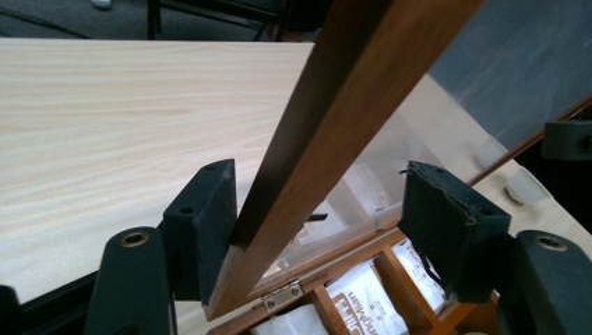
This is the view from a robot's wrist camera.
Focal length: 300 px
Q1. Which has the lower depth value, the spot at pixel (574,265) or the spot at pixel (87,264)? Use a full sentence.
A1. Depth-wise, of the spot at pixel (574,265) and the spot at pixel (87,264), the nearer is the spot at pixel (574,265).

Q2. Please estimate how far the spot at pixel (510,197) lies from the spot at pixel (574,265). Use a full sentence.
A2. The Euclidean distance from the spot at pixel (510,197) to the spot at pixel (574,265) measures 16.9 in.

Q3. I'd like the distance from the camera to the spot at pixel (193,155). Use a full sentence.
A3. The camera sees the spot at pixel (193,155) at a depth of 10.6 in.

